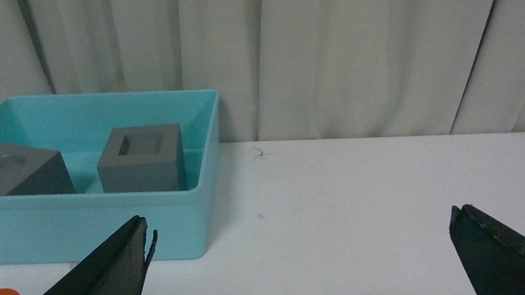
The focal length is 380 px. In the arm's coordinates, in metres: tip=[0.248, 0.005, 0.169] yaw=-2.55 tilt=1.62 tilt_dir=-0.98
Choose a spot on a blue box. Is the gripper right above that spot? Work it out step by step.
Blue box: pixel (45, 228)
Where the gripper would land: below the image
Gap right in the image ≈ -0.226 m
Gap up in the image ≈ 0.214 m
Image right, in the arm's axes = (cos(yaw), sin(yaw)) = (cos(-2.55), sin(-2.55)) = (-0.830, -0.558)
Image up, in the arm's axes = (-sin(yaw), cos(yaw)) = (0.558, -0.830)
Move = gap right · image right + gap up · image up = -0.226 · (-0.830, -0.558) + 0.214 · (0.558, -0.830) = (0.307, -0.052) m
Goal = tip + move = (0.248, 0.005) + (0.307, -0.052) = (0.555, -0.047) m
Length of the move = √(0.307² + (-0.052)²) = 0.311 m
Lined up (within 0.02 m)? 0.311 ≥ 0.02, so no
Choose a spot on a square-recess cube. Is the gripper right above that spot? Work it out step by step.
Square-recess cube: pixel (142, 157)
Where the gripper would land: below the image
Gap right in the image ≈ -0.144 m
Gap up in the image ≈ 0.298 m
Image right, in the arm's axes = (cos(yaw), sin(yaw)) = (cos(-2.55), sin(-2.55)) = (-0.830, -0.558)
Image up, in the arm's axes = (-sin(yaw), cos(yaw)) = (0.558, -0.830)
Move = gap right · image right + gap up · image up = -0.144 · (-0.830, -0.558) + 0.298 · (0.558, -0.830) = (0.286, -0.167) m
Goal = tip + move = (0.248, 0.005) + (0.286, -0.167) = (0.534, -0.162) m
Length of the move = √(0.286² + (-0.167)²) = 0.331 m
Lined up (within 0.02 m)? 0.331 ≥ 0.02, so no
